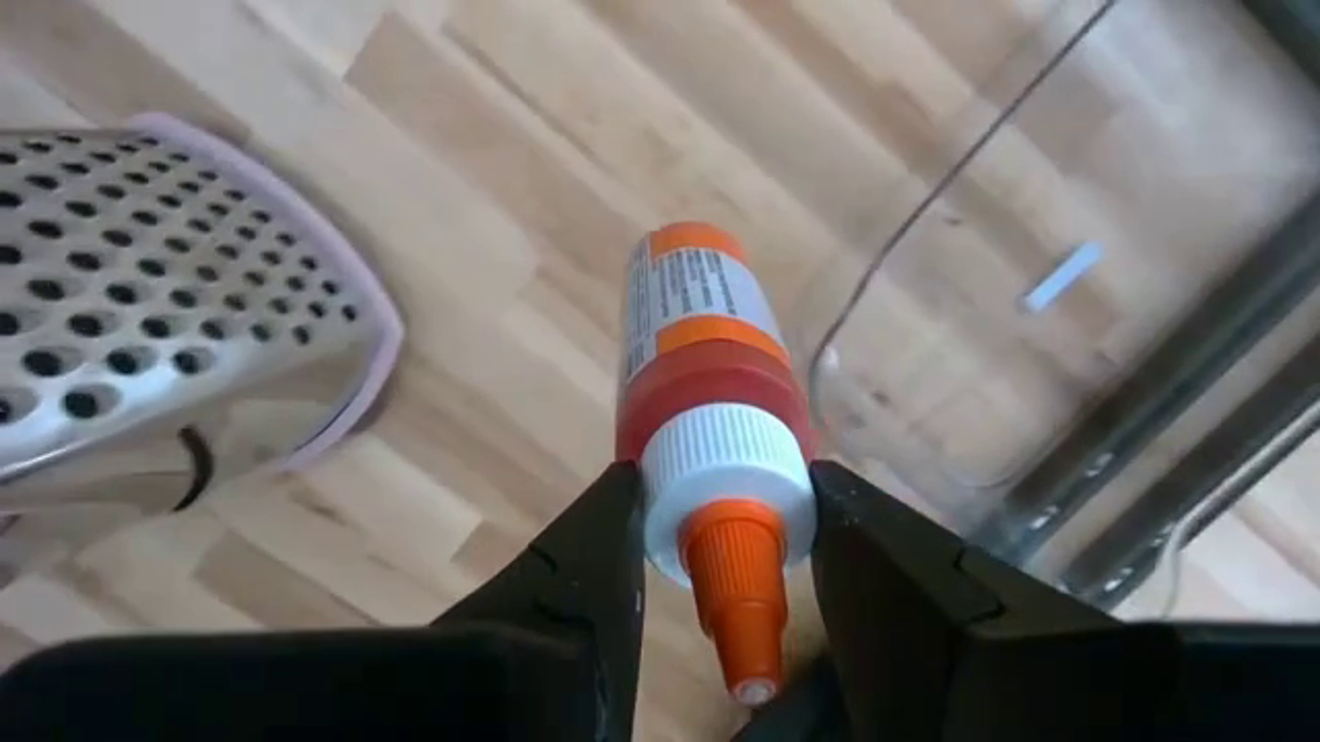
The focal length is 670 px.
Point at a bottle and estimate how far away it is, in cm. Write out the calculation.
Location: (712, 421)
Endpoints: (640, 465), (807, 461)
Size in pixels = √((807 - 640)² + (465 - 461)²) = 167 px
Actual size ≈ 2.4 cm
Depth = focal length · actual size / size in pixels = 670 · 2.4 / 167 = 9.6 cm
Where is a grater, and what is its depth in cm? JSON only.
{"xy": [203, 328], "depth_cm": 21.0}
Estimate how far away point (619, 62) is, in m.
0.294
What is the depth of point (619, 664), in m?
0.074
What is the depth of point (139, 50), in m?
0.293
